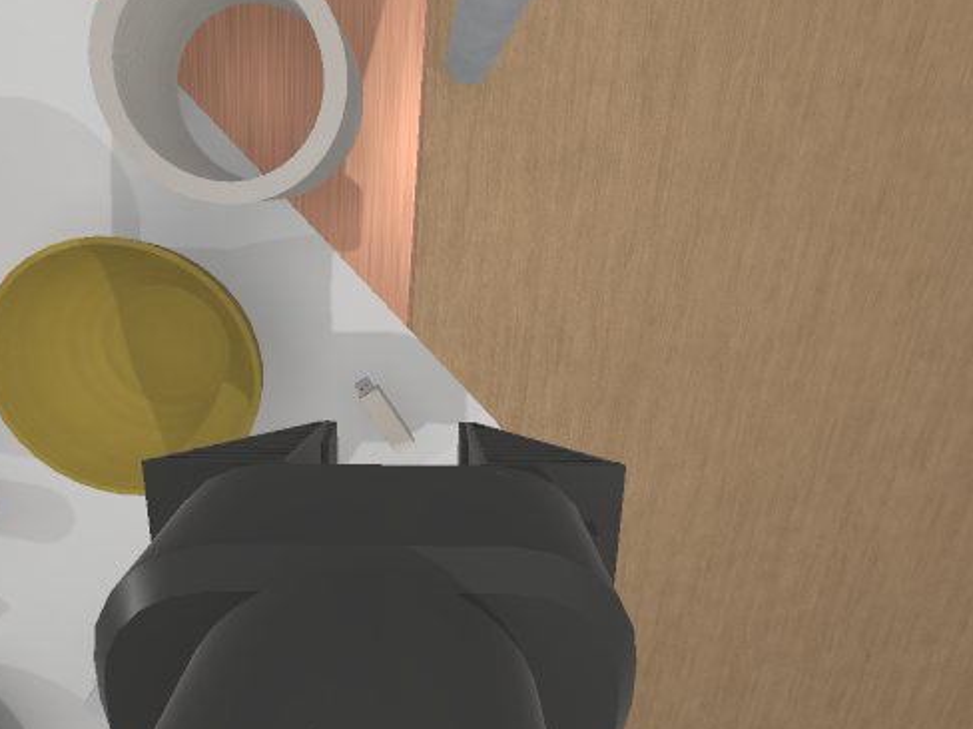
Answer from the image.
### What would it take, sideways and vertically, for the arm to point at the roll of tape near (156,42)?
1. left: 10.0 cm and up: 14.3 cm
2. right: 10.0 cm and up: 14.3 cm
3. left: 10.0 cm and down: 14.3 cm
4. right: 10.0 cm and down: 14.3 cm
1. left: 10.0 cm and up: 14.3 cm

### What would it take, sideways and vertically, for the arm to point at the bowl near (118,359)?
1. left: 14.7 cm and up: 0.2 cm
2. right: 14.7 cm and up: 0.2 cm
1. left: 14.7 cm and up: 0.2 cm

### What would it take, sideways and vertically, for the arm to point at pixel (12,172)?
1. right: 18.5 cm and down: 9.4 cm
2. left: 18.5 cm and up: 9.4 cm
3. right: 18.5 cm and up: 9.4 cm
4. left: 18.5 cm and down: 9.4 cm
2. left: 18.5 cm and up: 9.4 cm

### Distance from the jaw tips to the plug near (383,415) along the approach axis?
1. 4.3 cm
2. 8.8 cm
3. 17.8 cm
2. 8.8 cm

